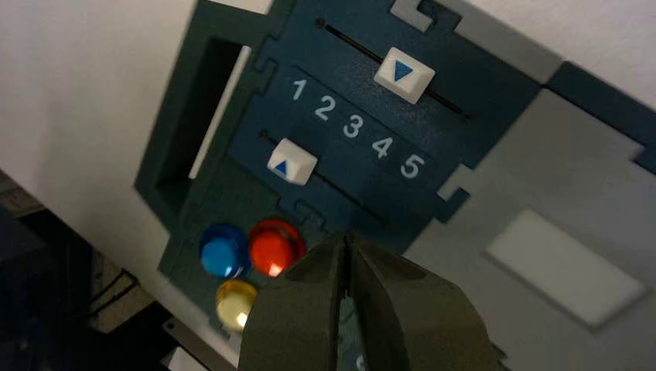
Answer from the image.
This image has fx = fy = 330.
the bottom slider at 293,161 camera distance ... 14.2 centimetres
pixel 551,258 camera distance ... 12.9 centimetres
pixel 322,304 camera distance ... 7.7 centimetres
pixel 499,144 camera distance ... 12.5 centimetres
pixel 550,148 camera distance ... 12.0 centimetres
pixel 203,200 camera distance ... 18.3 centimetres
